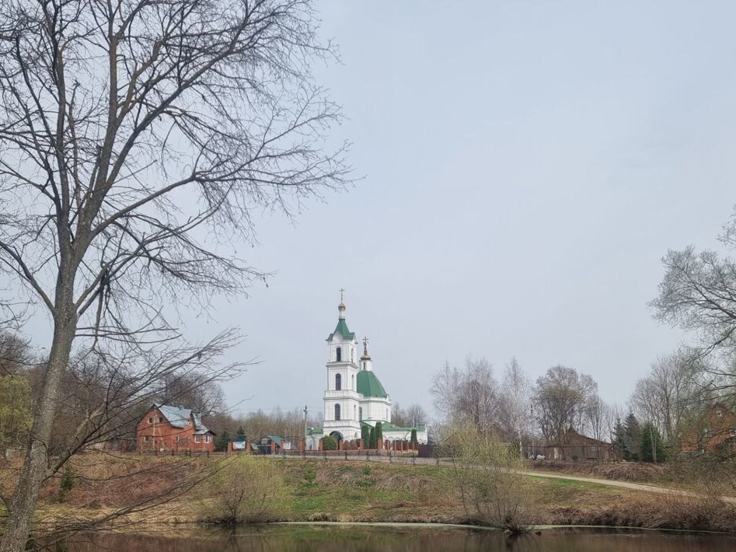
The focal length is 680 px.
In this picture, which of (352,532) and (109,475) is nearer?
(109,475)

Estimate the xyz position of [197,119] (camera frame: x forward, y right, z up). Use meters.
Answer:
(5.04, -1.26, 1.16)

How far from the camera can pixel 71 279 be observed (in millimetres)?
4443

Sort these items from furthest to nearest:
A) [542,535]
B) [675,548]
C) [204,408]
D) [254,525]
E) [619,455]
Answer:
1. [619,455]
2. [254,525]
3. [542,535]
4. [675,548]
5. [204,408]

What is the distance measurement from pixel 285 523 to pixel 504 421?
108ft

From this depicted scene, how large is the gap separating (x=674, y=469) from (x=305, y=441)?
141ft

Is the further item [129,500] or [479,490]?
[479,490]

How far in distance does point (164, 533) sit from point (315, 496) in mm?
11993

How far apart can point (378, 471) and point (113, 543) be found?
874 inches

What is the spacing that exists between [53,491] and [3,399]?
481cm

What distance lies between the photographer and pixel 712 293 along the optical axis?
1888 cm

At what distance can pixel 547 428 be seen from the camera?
63.1m

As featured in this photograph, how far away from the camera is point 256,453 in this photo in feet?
164

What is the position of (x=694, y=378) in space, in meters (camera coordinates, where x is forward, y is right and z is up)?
(19.62, 9.62, -3.01)

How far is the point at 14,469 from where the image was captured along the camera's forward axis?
443 cm

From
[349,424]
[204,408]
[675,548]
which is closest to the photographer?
[204,408]

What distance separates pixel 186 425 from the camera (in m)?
4.04

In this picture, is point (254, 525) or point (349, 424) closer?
point (254, 525)

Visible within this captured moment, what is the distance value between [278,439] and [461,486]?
150 ft

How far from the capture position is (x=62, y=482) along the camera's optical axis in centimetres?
485

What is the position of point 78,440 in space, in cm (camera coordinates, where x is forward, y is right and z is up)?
(414, -174, -99)

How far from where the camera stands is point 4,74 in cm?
451

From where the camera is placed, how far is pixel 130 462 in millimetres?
4327
